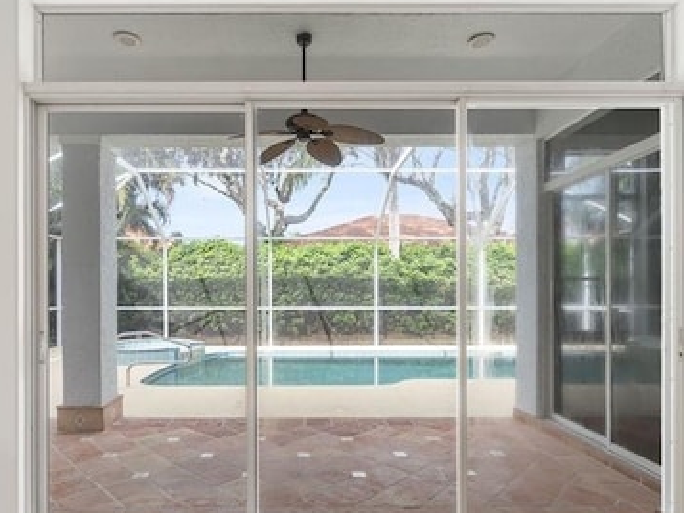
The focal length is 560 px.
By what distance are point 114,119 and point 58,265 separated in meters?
0.86

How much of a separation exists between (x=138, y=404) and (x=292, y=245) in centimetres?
126

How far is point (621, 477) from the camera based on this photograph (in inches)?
132

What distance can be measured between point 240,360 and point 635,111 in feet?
8.66

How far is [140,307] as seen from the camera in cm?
302

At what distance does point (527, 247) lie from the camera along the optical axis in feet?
11.0

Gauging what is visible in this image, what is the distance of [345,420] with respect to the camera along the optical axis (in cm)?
342

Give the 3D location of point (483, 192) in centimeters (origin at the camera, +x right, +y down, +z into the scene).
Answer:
(78, -35, 323)

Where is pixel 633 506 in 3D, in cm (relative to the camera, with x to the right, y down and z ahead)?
(160, 139, 314)

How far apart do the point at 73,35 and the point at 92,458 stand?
2.37 meters

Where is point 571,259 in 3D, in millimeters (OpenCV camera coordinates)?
(1421, 32, 3639)

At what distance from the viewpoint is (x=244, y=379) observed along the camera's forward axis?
300 cm

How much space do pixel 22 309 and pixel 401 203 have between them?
2137 mm

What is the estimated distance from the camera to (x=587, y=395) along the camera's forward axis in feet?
11.9

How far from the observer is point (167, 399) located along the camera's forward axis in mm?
3080

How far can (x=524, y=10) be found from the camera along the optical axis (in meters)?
3.24

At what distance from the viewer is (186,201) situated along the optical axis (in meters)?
3.07

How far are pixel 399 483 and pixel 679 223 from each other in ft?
6.81
